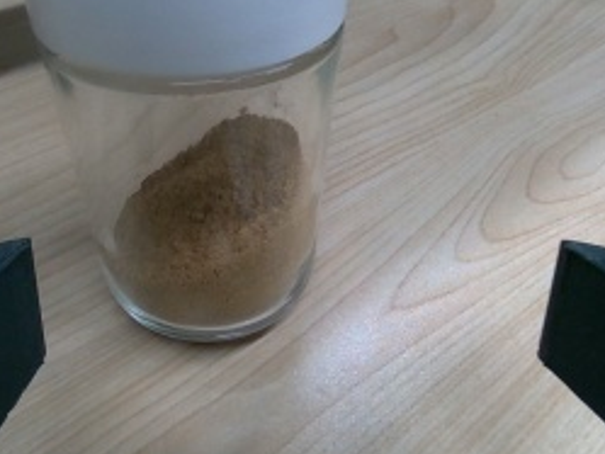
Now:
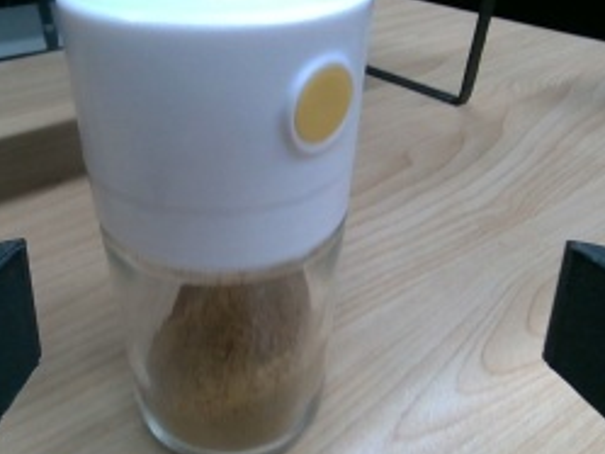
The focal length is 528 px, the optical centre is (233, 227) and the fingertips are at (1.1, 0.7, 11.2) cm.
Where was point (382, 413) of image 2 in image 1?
[378, 284]
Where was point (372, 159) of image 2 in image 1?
[357, 35]
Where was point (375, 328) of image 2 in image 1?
[366, 201]
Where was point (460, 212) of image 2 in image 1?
[452, 85]
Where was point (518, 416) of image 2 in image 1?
[521, 280]
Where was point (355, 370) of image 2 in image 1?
[347, 243]
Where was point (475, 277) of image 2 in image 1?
[470, 148]
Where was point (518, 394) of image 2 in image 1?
[521, 260]
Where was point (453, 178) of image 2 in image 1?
[443, 52]
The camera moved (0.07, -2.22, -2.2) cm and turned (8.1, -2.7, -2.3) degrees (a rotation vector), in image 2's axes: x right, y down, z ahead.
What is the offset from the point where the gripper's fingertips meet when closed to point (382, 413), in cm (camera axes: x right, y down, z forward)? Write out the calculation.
In image 1: (378, 284)
Lens distortion: small
Corrected for the turn = (378, 284) rotated by (-8.1, 2.7, 2.3) degrees = (405, 369)
Parallax in y = 369 - 413 = -44 px
Pixels from centre = 369 - 227 = 142 px
Depth = (focal length * move down - pixels from centre * move ahead) / parallax = (528 * (-2.22) - 142 * (-2.2)) / (-44) = (-1172.16 - (-312.4)) / (-44) = -859.76 / (-44) = 19.5 cm
Right of the camera = (x - centre x) * depth / focal length = (382 - 233) * 19.5 / 528 = 5.5 cm
Down from the camera = (y - centre y) * depth / focal length = (413 - 227) * 19.5 / 528 = 6.9 cm
From the fingertips = (right, down, depth) - fingertips = (5.5, 6.9, 19.5) - (1.1, 0.7, 11.2) = (4.4, 6.2, 8.3) cm
Between the fingers? no
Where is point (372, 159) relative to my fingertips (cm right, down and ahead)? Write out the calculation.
In image 1: (357, 35)
Lens distortion: small
Corrected for the turn = (357, 35) rotated by (-8.1, 2.7, 2.3) degrees = (384, 119)
Parallax in y = 119 - 159 = -40 px
Pixels from centre = 119 - 227 = -108 px
Depth = (focal length * move down - pixels from centre * move ahead) / parallax = (528 * (-2.22) - (-108) * (-2.2)) / (-40) = (-1172.16 - 237.6) / (-40) = -1409.76 / (-40) = 35.2 cm
Right of the camera = (x - centre x) * depth / focal length = (372 - 233) * 35.2 / 528 = 9.3 cm
Down from the camera = (y - centre y) * depth / focal length = (159 - 227) * 35.2 / 528 = -4.5 cm
From the fingertips = (right, down, depth) - fingertips = (9.3, -4.5, 35.2) - (1.1, 0.7, 11.2) = (8.2, -5.2, 24.0) cm
Between the fingers? no
